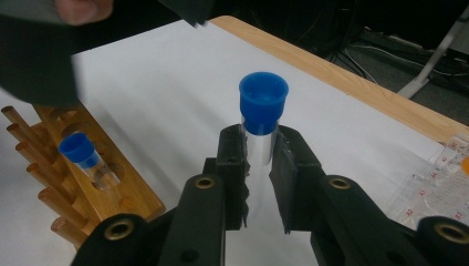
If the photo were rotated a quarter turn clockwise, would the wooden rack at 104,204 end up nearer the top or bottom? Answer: top
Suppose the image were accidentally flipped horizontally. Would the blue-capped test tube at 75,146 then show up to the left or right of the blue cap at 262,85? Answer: right
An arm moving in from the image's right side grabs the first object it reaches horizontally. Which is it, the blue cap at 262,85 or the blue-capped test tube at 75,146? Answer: the blue cap
